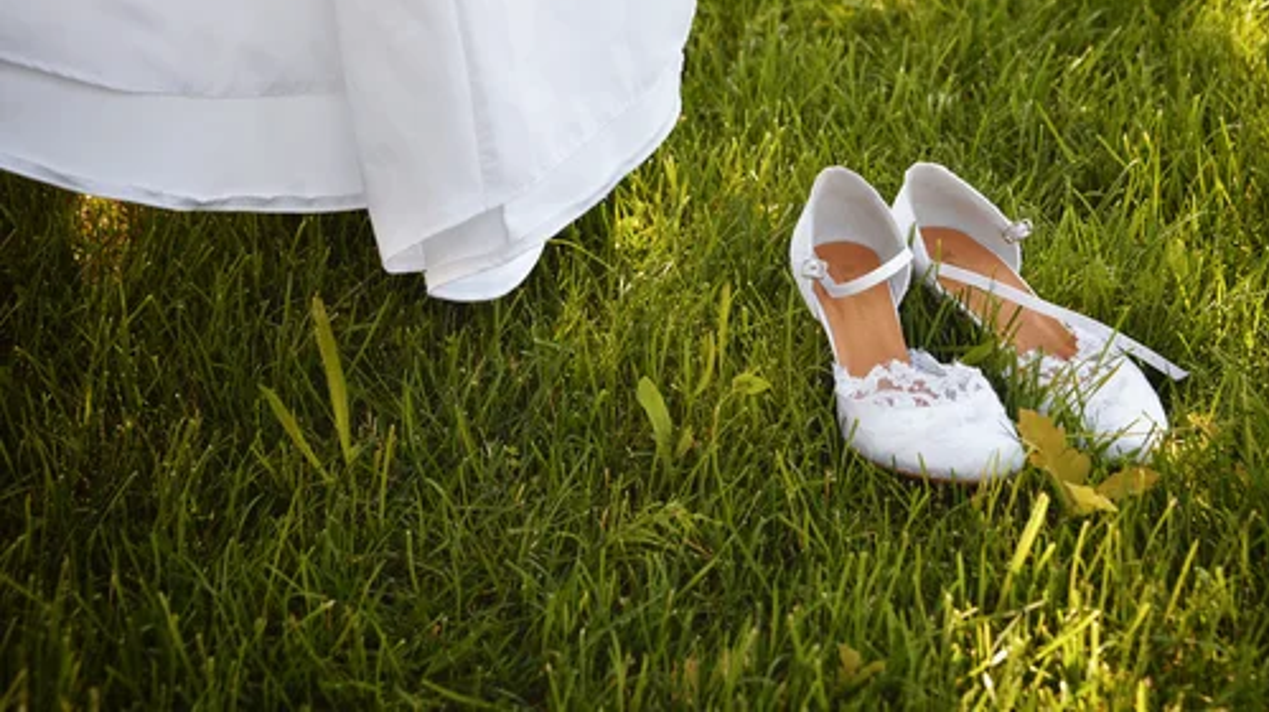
The pair of white shoe is at a depth of 108 cm.
